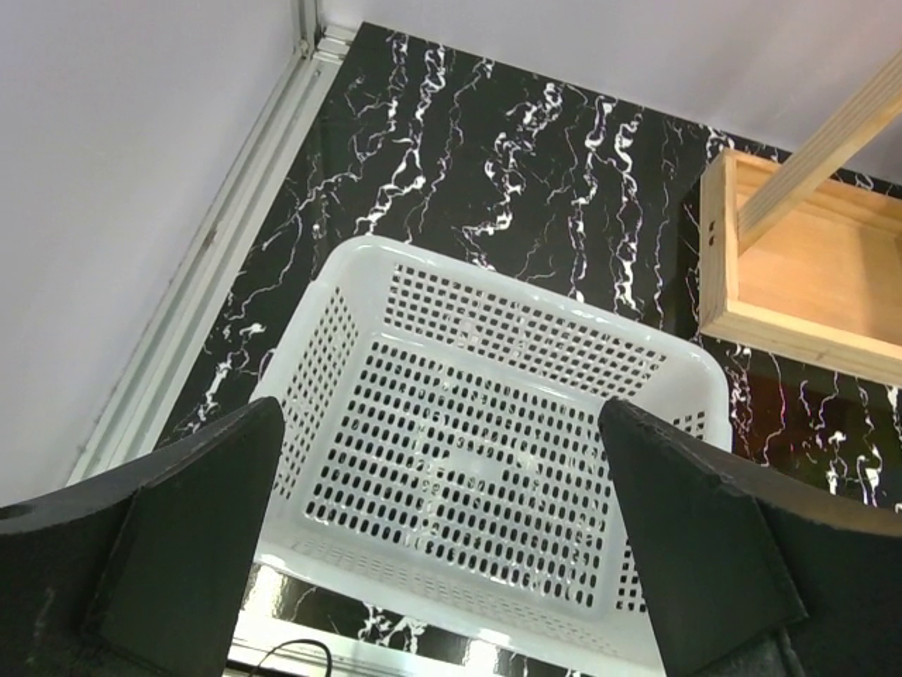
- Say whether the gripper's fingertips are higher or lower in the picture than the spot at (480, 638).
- In the picture, the gripper's fingertips appear higher than the spot at (480, 638).
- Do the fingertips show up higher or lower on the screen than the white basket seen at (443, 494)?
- In the shot, the fingertips appear higher than the white basket seen at (443, 494).
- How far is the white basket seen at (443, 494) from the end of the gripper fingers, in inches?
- 14.0 inches from the fingertips.
